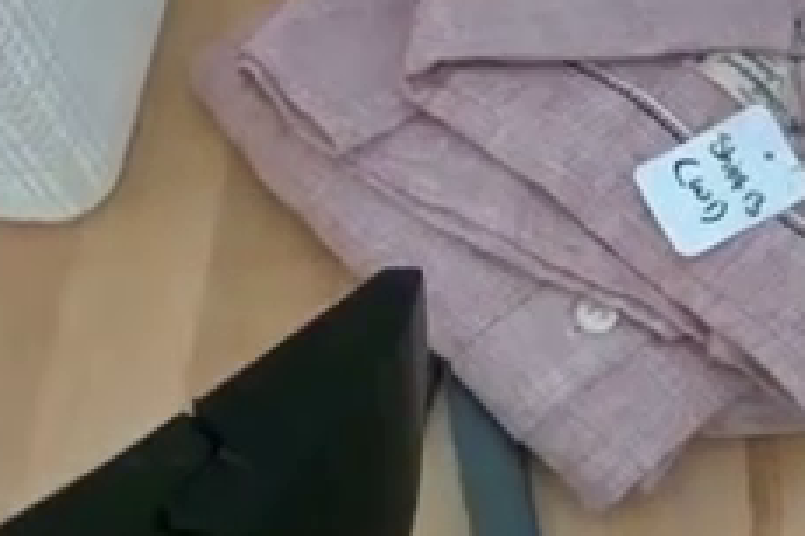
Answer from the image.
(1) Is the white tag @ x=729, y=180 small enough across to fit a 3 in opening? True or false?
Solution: true
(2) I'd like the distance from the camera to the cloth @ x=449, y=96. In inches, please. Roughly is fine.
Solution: about 15 in
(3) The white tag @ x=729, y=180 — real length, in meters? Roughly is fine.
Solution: about 0.05 m
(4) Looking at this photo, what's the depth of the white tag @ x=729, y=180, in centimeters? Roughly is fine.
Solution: about 37 cm
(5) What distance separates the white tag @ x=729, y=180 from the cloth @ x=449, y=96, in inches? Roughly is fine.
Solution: about 4 in
